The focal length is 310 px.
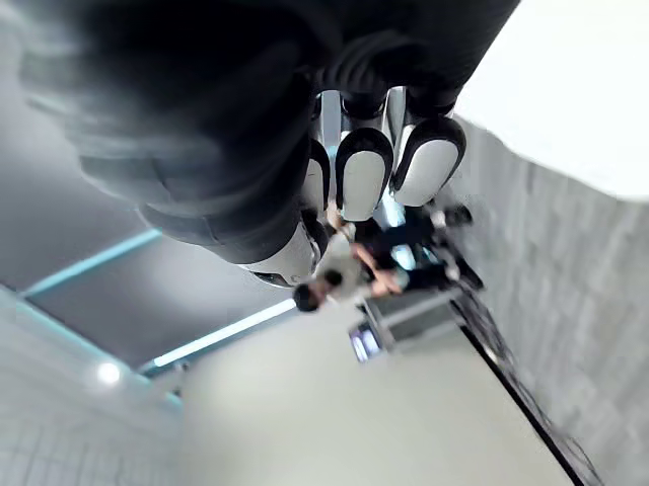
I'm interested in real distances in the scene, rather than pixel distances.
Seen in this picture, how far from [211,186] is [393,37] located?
53 mm

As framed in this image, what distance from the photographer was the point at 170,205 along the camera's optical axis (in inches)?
2.64

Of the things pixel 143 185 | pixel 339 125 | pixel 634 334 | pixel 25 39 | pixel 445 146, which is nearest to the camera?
pixel 25 39

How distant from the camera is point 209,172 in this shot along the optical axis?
61mm

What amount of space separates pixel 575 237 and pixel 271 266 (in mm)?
1243

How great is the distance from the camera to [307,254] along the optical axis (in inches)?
5.23

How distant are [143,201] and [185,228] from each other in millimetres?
11

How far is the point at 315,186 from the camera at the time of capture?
0.404ft

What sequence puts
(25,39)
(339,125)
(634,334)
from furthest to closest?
1. (634,334)
2. (339,125)
3. (25,39)

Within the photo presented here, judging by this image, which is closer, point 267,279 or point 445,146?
point 445,146

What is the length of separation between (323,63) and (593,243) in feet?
4.07

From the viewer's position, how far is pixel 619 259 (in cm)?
89.3

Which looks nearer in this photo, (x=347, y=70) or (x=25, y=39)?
(x=25, y=39)

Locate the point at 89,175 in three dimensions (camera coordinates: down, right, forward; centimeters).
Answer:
(-1.6, -4.5, 6.0)

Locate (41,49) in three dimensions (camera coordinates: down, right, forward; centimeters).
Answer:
(-3.0, -4.0, 4.3)

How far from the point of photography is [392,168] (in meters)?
0.14

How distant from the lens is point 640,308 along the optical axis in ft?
2.92

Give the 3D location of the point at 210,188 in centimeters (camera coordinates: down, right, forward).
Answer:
(-1.4, -2.2, 6.5)

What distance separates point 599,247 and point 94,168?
1.27m

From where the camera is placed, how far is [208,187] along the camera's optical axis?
6.4 cm

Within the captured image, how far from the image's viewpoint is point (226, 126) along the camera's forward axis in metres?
0.05

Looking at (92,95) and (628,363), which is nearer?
(92,95)

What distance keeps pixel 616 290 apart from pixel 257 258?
1282 mm
